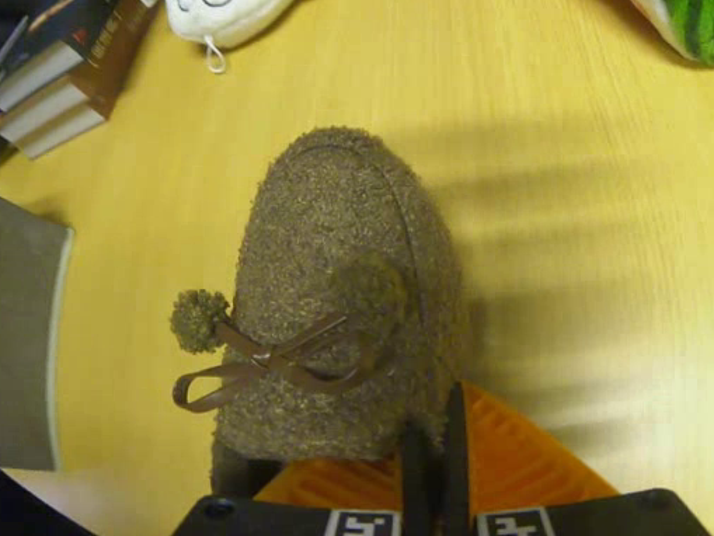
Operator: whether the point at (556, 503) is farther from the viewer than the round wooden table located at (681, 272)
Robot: no
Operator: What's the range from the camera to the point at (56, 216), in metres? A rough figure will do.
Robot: Roughly 0.43 m from the viewpoint.
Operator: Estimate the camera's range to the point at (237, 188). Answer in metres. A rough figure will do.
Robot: Approximately 0.33 m.
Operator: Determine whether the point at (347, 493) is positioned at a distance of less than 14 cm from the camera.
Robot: yes
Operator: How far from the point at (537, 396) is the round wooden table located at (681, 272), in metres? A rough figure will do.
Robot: Roughly 0.11 m.
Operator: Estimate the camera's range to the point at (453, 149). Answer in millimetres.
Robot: Around 272 mm.
